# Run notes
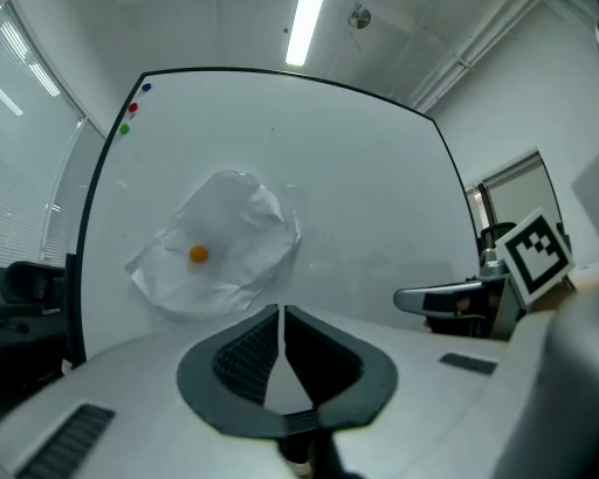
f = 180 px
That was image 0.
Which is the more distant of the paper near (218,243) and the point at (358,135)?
the point at (358,135)

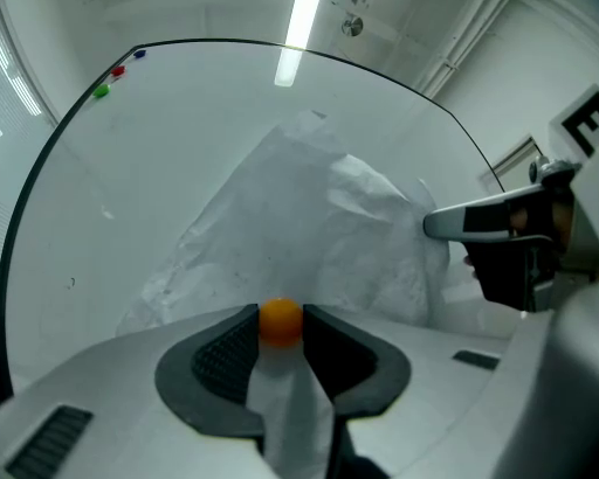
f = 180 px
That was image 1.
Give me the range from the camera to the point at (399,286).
14.8 cm

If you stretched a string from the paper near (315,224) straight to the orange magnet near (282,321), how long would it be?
7.4 cm

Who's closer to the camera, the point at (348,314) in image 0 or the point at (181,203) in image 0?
the point at (181,203) in image 0

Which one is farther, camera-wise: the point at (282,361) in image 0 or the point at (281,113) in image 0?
the point at (281,113) in image 0

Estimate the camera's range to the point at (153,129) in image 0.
28.2 cm

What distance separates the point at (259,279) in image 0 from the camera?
30.2 cm

